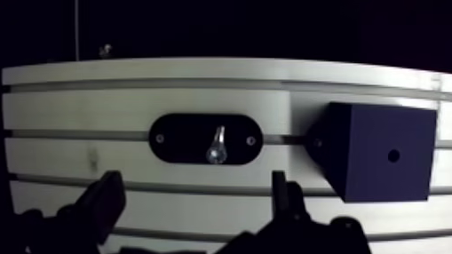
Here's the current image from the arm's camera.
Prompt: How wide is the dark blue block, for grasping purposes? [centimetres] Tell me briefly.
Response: Best guess: 7.3 cm.

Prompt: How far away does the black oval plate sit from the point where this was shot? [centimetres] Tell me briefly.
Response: It's roughly 30.0 cm from the lens.

